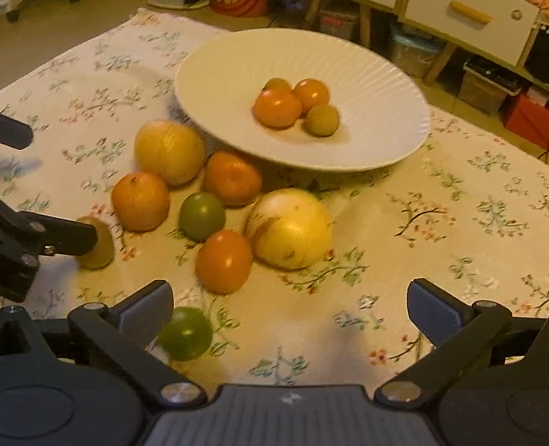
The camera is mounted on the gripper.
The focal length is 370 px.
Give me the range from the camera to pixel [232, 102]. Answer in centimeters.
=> Roughly 29.5 centimeters from the viewpoint.
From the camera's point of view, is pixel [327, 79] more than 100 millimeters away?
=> Yes
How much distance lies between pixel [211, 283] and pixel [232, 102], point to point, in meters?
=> Close to 0.163 meters.
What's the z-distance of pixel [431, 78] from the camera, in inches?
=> 40.3 inches from the camera.
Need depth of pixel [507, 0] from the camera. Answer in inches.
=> Close to 27.8 inches.
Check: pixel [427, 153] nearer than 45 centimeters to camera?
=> Yes
